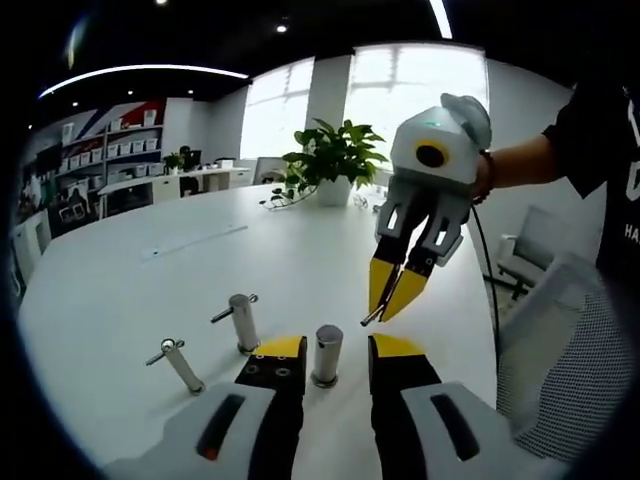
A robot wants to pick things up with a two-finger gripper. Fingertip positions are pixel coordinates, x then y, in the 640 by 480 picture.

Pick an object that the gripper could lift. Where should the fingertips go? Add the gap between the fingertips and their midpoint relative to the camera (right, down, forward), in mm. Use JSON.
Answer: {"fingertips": [[305, 338], [351, 376]], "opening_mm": 55, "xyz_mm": [-5, 93, 158]}

